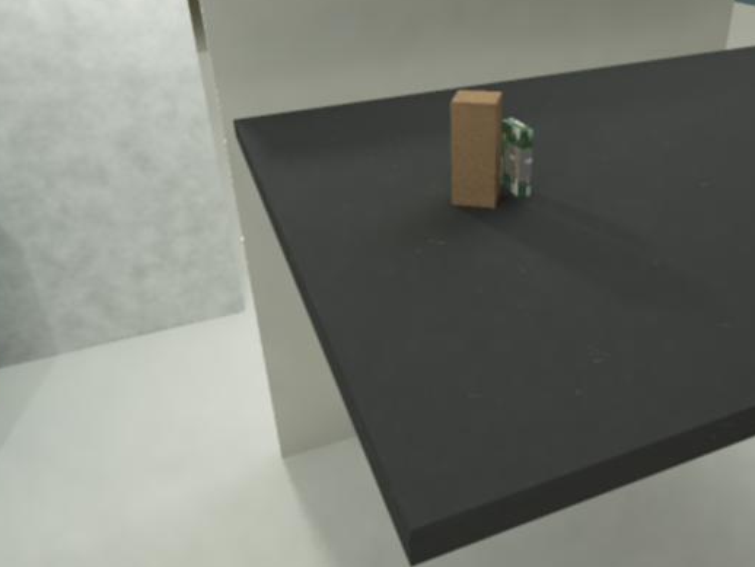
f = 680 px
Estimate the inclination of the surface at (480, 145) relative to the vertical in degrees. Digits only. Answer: 0
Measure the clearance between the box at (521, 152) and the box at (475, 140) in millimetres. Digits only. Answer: 12
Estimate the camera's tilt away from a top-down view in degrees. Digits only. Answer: 57
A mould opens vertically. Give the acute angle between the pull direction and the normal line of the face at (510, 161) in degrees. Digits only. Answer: 90
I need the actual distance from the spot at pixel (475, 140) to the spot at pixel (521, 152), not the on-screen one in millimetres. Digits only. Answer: 57
